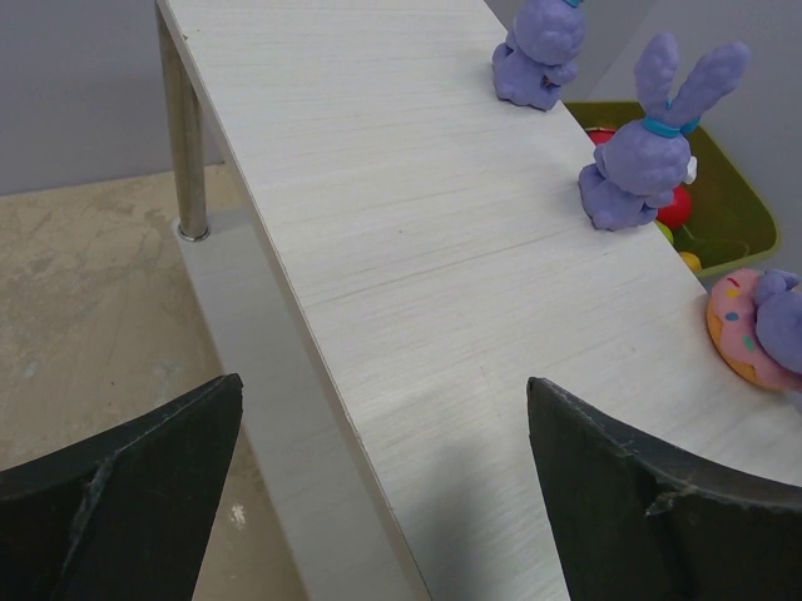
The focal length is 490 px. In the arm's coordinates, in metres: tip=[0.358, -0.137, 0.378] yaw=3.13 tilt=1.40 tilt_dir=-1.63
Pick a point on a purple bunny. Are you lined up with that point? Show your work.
Purple bunny: pixel (533, 63)
Spot straight below the gripper: (368, 406)
Offset right in the picture: about 0.075 m
Offset up in the picture: about 0.187 m
Picture right, in the arm's axes = (cos(yaw), sin(yaw)) = (cos(3.13), sin(3.13)) = (-1.000, 0.012)
Picture up, in the arm's axes = (-sin(yaw), cos(yaw)) = (-0.012, -1.000)
Move = offset right * picture right + offset up * picture up = 0.075 * (-1.000, 0.012) + 0.187 * (-0.012, -1.000) = (-0.077, -0.186) m
New position = tip + move = (0.358, -0.137) + (-0.077, -0.186) = (0.281, -0.323) m
Distance to move = sqrt((-0.077)^2 + (-0.186)^2) = 0.201 m
Lined up (within 0.02 m)? 0.201 >= 0.02, so no
